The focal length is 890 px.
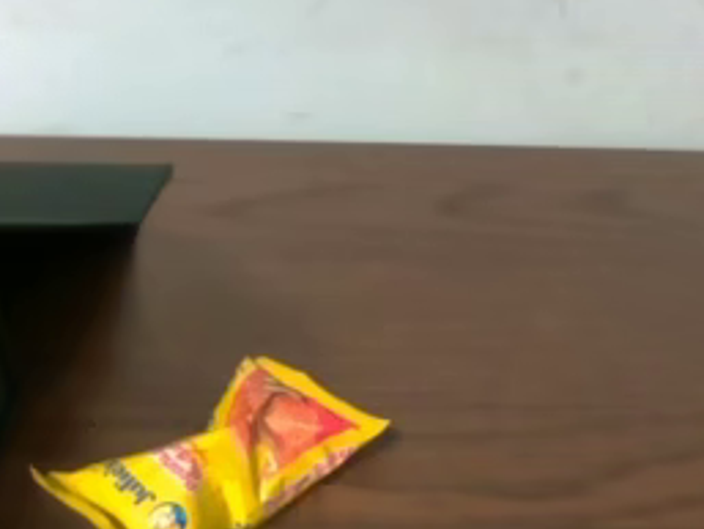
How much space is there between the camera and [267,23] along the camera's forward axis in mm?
603

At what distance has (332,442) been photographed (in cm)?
33.9

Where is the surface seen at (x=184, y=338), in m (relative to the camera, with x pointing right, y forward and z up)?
(-0.077, 0.428, -0.035)

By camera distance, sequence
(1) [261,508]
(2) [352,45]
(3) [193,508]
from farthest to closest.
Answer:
(2) [352,45], (1) [261,508], (3) [193,508]

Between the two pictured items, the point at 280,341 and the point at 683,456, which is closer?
the point at 683,456

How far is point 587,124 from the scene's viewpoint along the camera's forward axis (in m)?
0.61

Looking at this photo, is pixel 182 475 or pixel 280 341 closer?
pixel 182 475

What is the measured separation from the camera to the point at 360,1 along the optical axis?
588 mm

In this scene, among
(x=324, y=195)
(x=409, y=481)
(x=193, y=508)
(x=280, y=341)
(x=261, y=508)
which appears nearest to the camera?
(x=193, y=508)

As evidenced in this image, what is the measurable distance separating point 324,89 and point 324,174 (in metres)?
0.07

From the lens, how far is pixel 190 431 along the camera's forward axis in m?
0.37

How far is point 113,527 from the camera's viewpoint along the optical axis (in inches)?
11.41

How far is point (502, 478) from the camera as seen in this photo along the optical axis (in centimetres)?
33.6

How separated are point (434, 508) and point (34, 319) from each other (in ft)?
0.75

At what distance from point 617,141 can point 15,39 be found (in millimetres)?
410

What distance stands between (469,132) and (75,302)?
293mm

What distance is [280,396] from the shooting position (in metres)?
0.34

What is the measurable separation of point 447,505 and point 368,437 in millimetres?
41

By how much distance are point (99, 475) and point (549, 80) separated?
0.41m

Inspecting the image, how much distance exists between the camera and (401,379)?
393 mm

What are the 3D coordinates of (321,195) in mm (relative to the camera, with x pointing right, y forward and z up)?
(-16, 549, 40)

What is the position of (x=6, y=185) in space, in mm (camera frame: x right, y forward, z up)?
(-205, 570, 46)

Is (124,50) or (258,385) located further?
(124,50)
